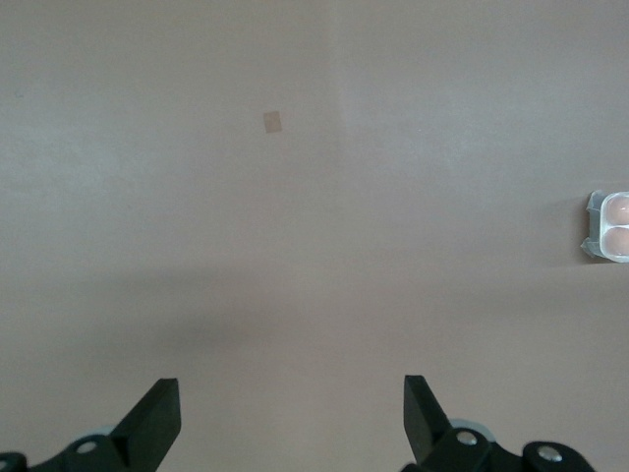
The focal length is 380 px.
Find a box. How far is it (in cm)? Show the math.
Pixel: (609, 227)
Opposite edges: (604, 194), (604, 259)
Size in the image = 259 − 194 = 65 px
True size ≈ 9.6 cm
Depth = focal length × true size / size in the image = 380 × 9.6 / 65 = 56.1 cm
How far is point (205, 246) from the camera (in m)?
0.575
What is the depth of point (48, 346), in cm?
59.0
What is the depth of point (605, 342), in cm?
60.5
